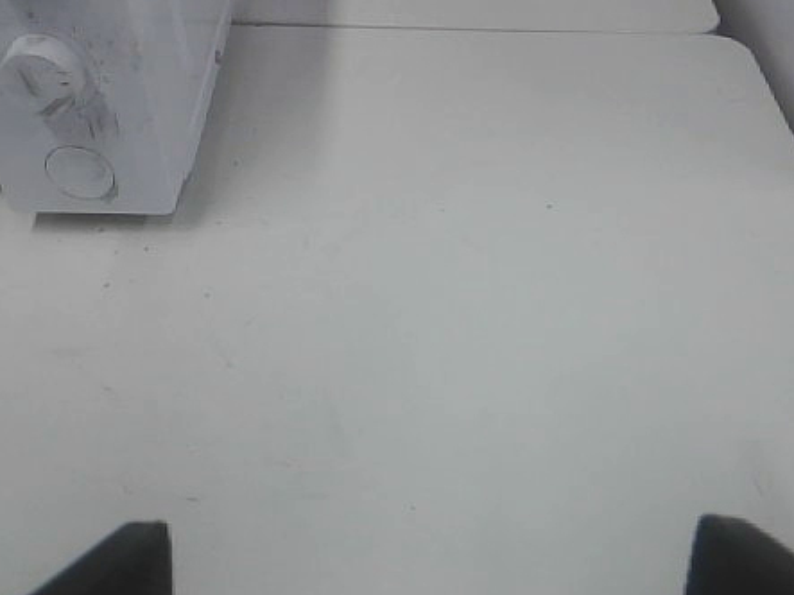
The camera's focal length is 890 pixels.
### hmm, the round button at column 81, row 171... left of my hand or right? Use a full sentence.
To bring the tool in line with the round button at column 81, row 171, nudge it left.

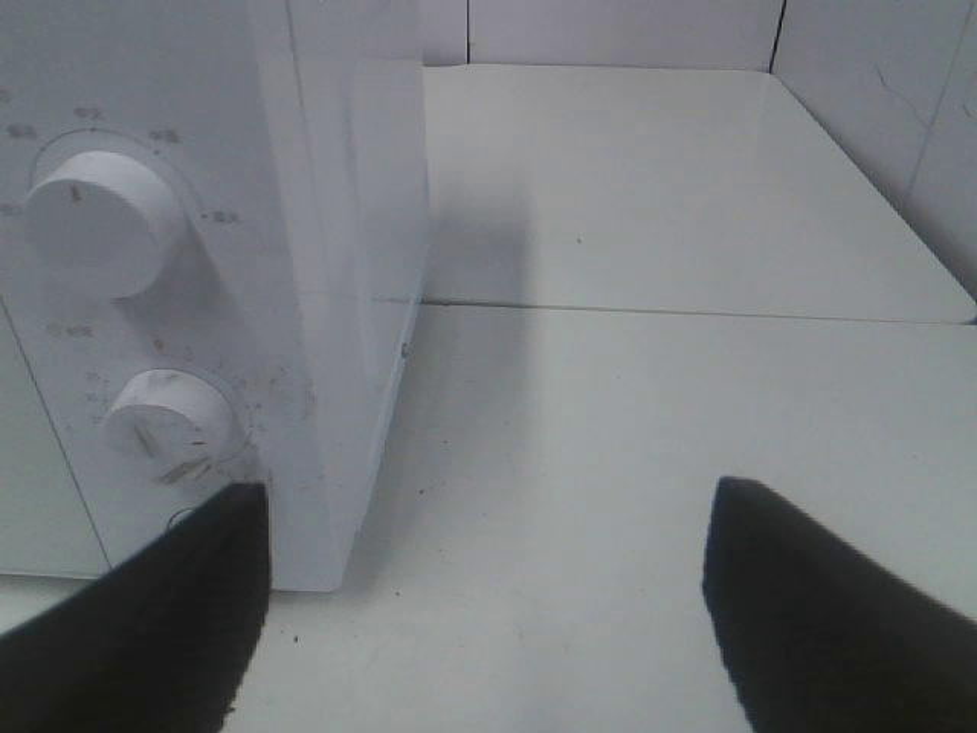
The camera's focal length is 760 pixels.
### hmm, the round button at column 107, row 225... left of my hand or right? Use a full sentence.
To bring the tool in line with the round button at column 107, row 225, nudge it left.

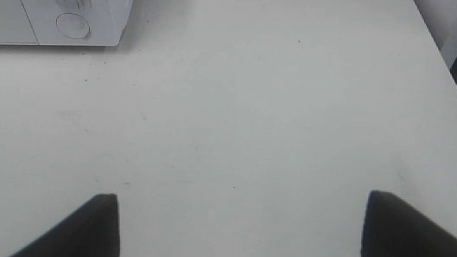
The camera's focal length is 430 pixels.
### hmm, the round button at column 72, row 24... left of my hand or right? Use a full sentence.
To bring the tool in line with the round button at column 72, row 24, nudge it left.

